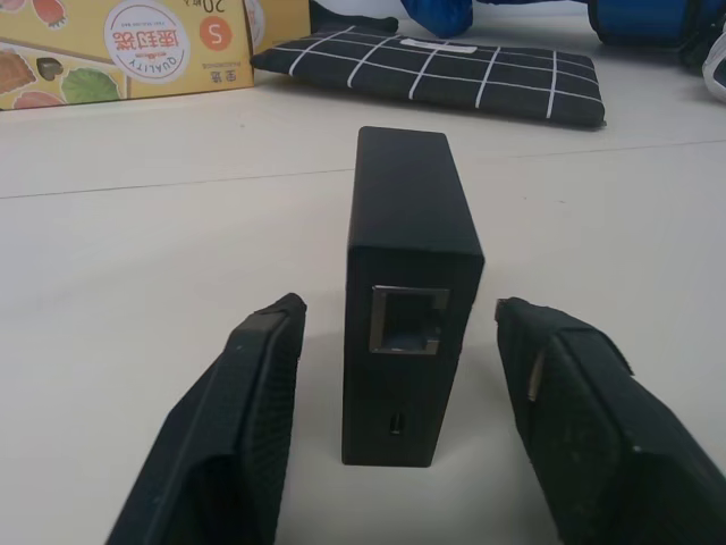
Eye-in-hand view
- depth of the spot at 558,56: 31.8cm.
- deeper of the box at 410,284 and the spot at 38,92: The spot at 38,92.
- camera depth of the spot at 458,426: 10.1cm.
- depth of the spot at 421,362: 8.1cm.
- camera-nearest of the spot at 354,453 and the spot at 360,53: The spot at 354,453.
